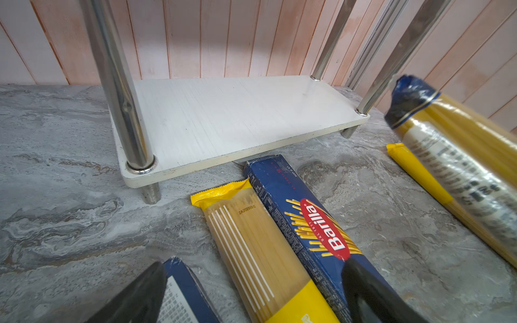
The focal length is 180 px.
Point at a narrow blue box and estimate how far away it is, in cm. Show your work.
Pixel: (320, 242)
Edge pixels: (292, 248), (331, 216)
Span in pixels = √((331 − 292)² + (248 − 216)²) = 50 px
Actual span ≈ 6.6 cm
Distance = focal length × actual span / span in pixels = 180 × 6.6 / 50 = 23.8 cm
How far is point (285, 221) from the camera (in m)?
0.237
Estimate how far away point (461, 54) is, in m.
0.508
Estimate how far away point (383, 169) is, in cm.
41.6
